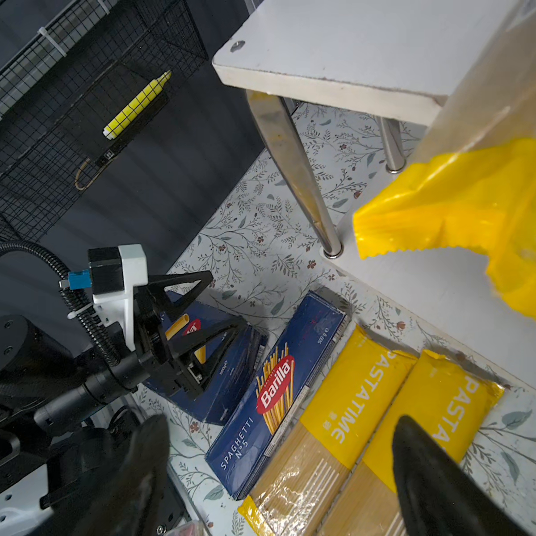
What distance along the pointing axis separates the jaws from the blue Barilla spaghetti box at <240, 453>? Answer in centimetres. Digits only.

18.7

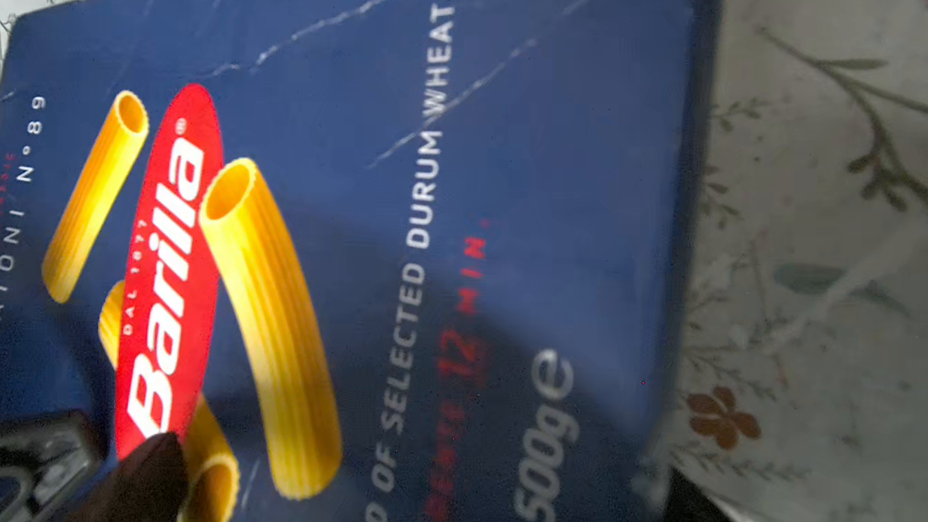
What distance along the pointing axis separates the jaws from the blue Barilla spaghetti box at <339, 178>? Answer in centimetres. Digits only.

1.5

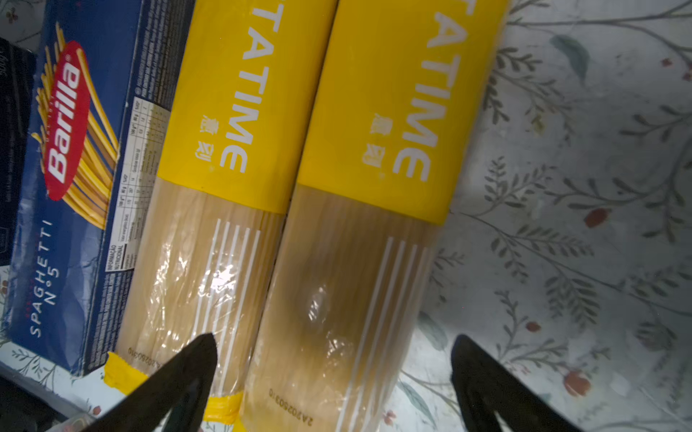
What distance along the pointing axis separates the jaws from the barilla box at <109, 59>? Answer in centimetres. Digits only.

9.3

